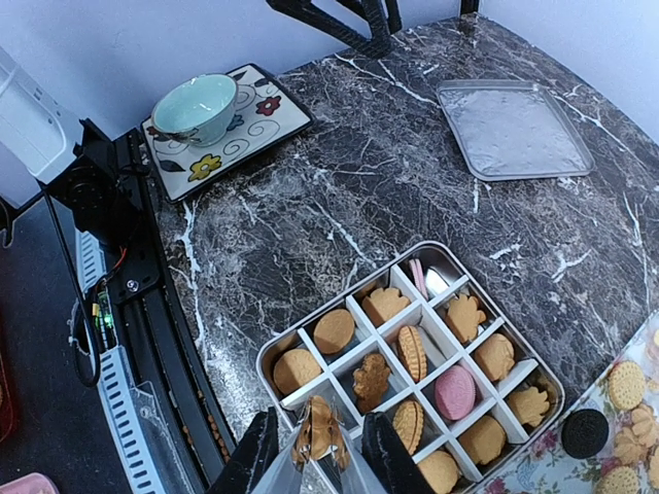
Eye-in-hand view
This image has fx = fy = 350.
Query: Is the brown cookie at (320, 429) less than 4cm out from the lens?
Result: No.
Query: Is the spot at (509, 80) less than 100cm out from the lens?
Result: Yes.
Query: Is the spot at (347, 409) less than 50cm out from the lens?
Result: Yes.
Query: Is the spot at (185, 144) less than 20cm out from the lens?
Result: No.
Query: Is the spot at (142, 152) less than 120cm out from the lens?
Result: Yes.
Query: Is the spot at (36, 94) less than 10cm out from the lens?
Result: No.
